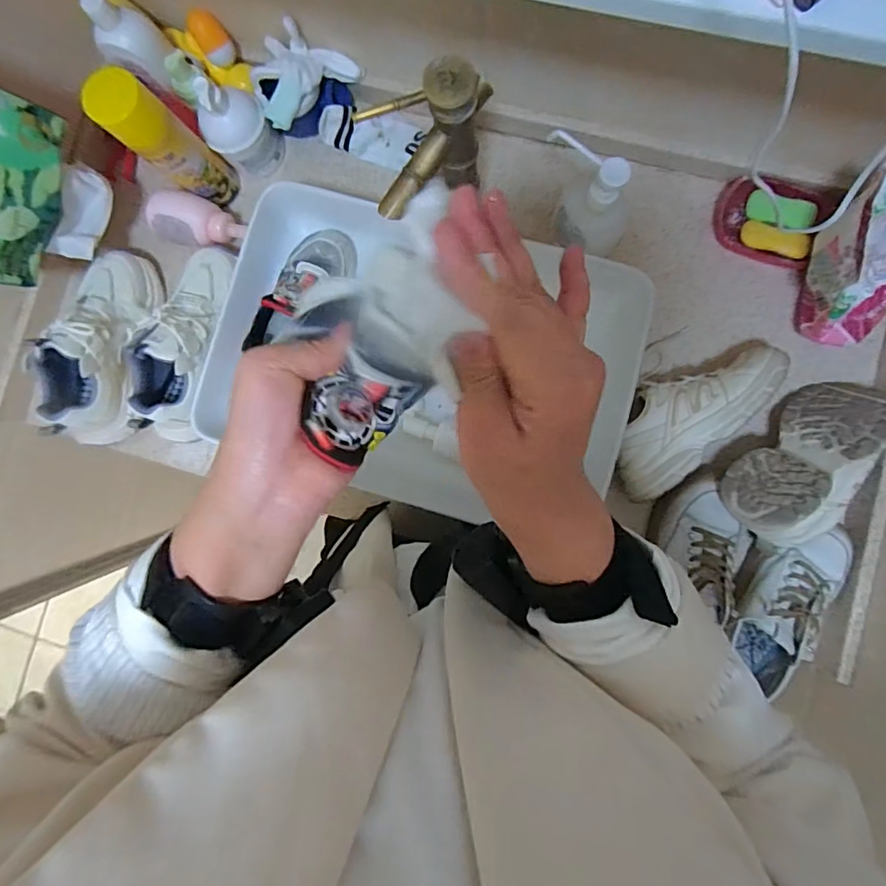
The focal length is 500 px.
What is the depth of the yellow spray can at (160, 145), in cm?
62.0
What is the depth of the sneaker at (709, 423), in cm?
61.6
